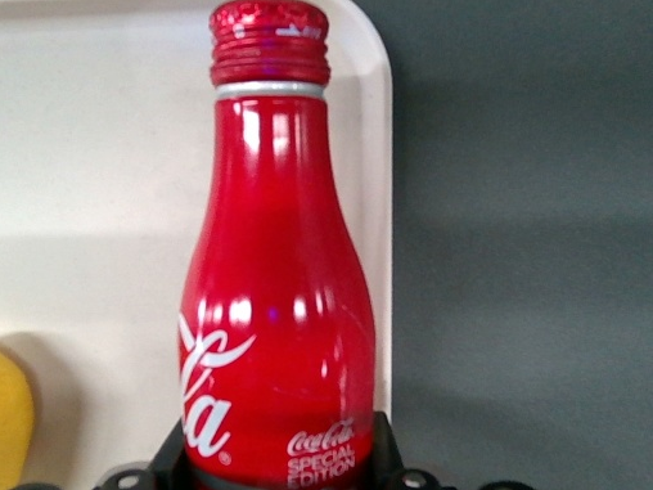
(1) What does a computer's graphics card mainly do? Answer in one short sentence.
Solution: It produces the images shown on the screen.
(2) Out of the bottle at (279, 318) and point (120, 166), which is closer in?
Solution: It's the bottle at (279, 318).
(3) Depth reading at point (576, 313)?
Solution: 180 millimeters or so.
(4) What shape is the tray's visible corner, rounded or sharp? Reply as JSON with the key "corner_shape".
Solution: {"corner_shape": "rounded"}
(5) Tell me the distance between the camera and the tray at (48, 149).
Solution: Its depth is about 178 millimeters.
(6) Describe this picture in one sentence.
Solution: A red Coca-Cola special edition bottle is seen up close at the gripper, over a cream tray on a dark grey surface, with part of a yellow object at the left edge.
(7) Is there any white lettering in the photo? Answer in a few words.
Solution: Yes, there is.
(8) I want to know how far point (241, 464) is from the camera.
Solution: 105 millimeters or so.
